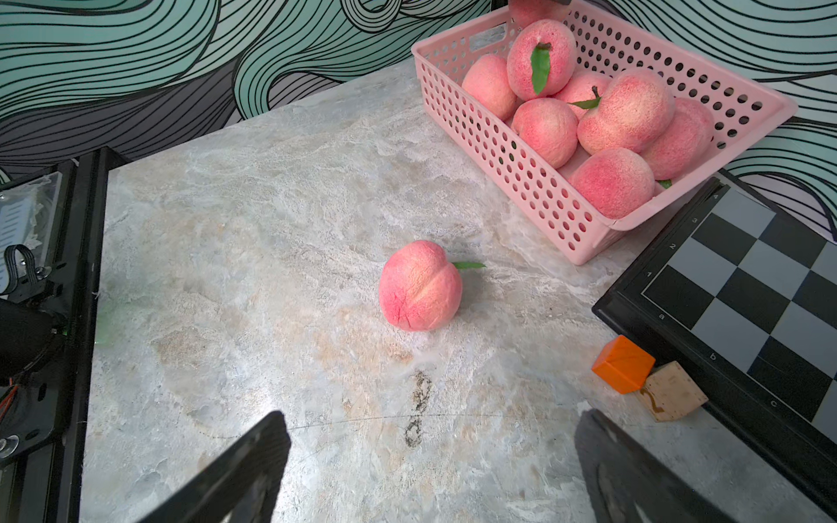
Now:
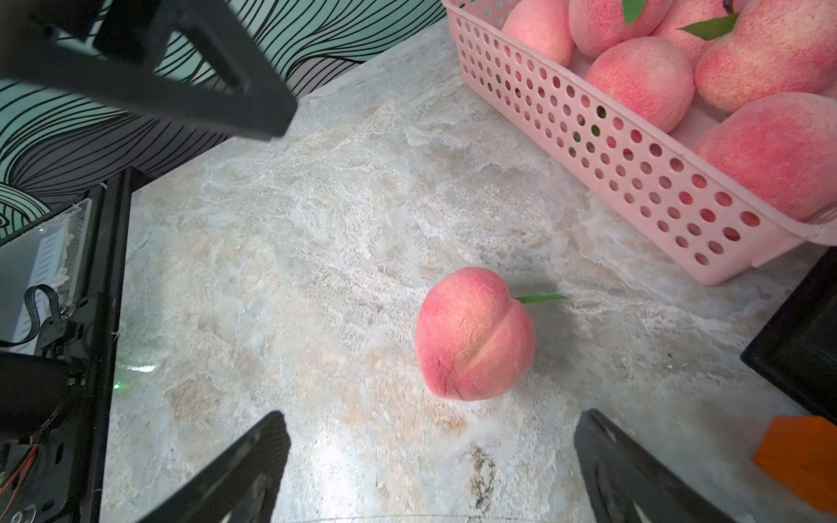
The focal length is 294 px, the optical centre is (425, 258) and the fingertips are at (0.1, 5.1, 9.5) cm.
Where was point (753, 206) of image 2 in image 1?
[588, 208]
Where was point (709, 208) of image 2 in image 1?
[571, 210]
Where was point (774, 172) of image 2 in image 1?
[601, 193]
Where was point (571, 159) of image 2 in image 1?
[498, 176]
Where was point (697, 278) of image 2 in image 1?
[571, 260]
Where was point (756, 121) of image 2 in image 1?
[597, 161]
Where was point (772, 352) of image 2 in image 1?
[606, 304]
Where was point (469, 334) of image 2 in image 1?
[417, 278]
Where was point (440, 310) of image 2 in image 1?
[398, 263]
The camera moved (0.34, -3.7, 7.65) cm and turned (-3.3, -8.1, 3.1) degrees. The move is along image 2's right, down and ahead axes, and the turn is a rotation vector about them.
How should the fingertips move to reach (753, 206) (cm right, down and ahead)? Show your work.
Same point in image 1: (588, 208)
Lens distortion: small
With the camera's turn undone = (588, 208) rotated by (3.3, 8.1, -3.1) degrees = (646, 174)
Shift in x = 646 − 753 = -107 px
Pixels from centre = 646 − 425 = 221 px
Depth = (focal length × move right − pixels from centre × move ahead) ÷ shift = (294 × 0.34 − 221 × 7.65) ÷ (-107) = (99.96 − 1690.65) ÷ (-107) = -1590.69 ÷ (-107) = 14.9 cm
Right of the camera = (x − centre x) × depth ÷ focal length = (753 − 425) × 14.9 ÷ 294 = 16.6 cm
Down from the camera = (y − centre y) × depth ÷ focal length = (206 − 258) × 14.9 ÷ 294 = -2.6 cm
Offset = (right, down, depth) − fingertips = (16.6, -2.6, 14.9) − (0.1, 5.1, 9.5) = (16.5, -7.7, 5.4) cm
Would closing now pinch that exact spot? no
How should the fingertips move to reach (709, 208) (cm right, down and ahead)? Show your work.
Same point in image 1: (571, 210)
Lens distortion: small
With the camera's turn undone = (571, 210) rotated by (3.3, 8.1, -3.1) degrees = (626, 178)
Shift in x = 626 − 709 = -83 px
Pixels from centre = 626 − 425 = 201 px
Depth = (focal length × move right − pixels from centre × move ahead) ÷ shift = (294 × 0.34 − 201 × 7.65) ÷ (-83) = (99.96 − 1537.65) ÷ (-83) = -1437.69 ÷ (-83) = 17.3 cm
Right of the camera = (x − centre x) × depth ÷ focal length = (709 − 425) × 17.3 ÷ 294 = 16.7 cm
Down from the camera = (y − centre y) × depth ÷ focal length = (208 − 258) × 17.3 ÷ 294 = -2.9 cm
Offset = (right, down, depth) − fingertips = (16.7, -2.9, 17.3) − (0.1, 5.1, 9.5) = (16.6, -8.0, 7.8) cm
Would closing now pinch that exact spot? no
